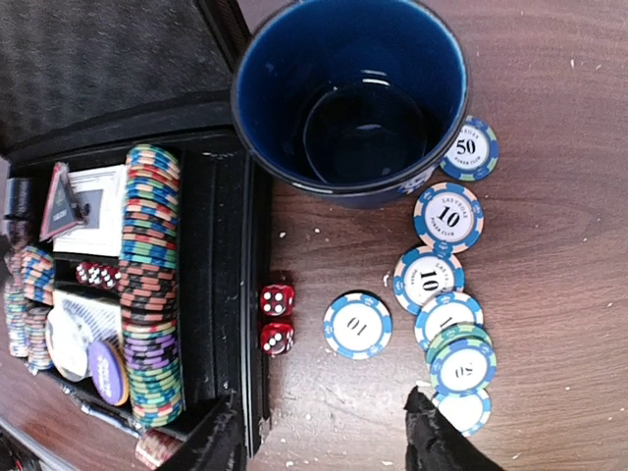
### How far away along the pointing direction is the dice at pixel (278, 296) from the gripper fingertips in cm? Round it. Reply in plain English.
9 centimeters or so.

### Distance between end-effector fingertips and the dark blue cup at pixel (349, 92) in cm? Round it. Reply in plain English.
My estimate: 16 centimeters.

### Is the gripper more to the left than the dice at pixel (278, 296) is? (Y/N)
N

